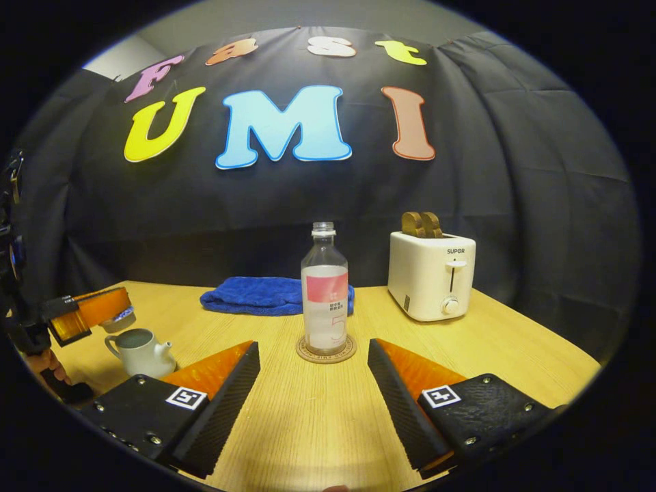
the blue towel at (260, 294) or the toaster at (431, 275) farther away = blue towel
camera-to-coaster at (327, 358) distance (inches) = 9.5
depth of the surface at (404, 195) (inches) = 21.4
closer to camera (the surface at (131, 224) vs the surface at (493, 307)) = surface at (493, 307)
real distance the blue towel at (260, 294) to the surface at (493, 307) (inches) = 19.6
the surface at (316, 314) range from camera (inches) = 9.4
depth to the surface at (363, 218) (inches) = 21.2
